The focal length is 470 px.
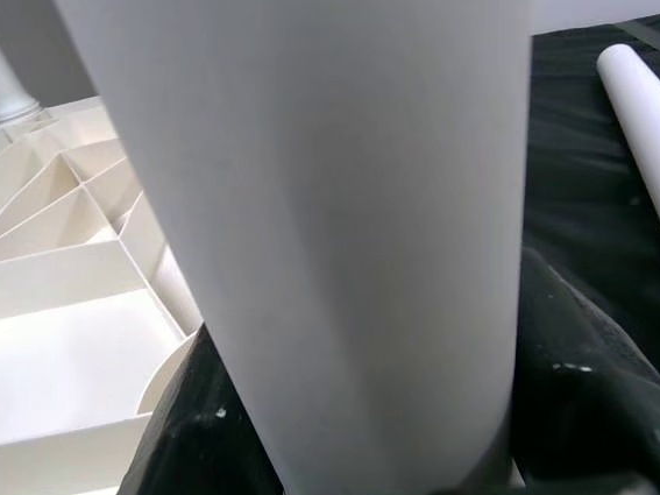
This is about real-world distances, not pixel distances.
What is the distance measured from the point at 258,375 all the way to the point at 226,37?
38 millimetres

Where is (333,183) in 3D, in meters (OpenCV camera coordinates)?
(0.000, -0.007, 0.054)

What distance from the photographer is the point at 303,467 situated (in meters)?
0.061

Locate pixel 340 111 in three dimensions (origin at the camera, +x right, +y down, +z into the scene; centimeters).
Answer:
(0.1, -1.5, 5.0)

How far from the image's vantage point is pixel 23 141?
1.334ft

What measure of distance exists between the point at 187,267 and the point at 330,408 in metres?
0.025

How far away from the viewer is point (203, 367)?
0.064 m

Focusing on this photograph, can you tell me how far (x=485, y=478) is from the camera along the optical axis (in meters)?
0.062

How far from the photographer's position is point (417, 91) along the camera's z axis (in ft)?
0.165

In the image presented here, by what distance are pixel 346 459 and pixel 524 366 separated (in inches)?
0.98

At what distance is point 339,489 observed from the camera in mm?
61

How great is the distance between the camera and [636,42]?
44.5 cm

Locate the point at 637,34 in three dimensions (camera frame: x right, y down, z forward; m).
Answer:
(0.296, -0.206, 0.449)

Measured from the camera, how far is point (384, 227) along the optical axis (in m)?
0.057

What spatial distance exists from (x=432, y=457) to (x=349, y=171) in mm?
36

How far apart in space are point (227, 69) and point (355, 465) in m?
0.049

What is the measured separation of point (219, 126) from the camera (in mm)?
51
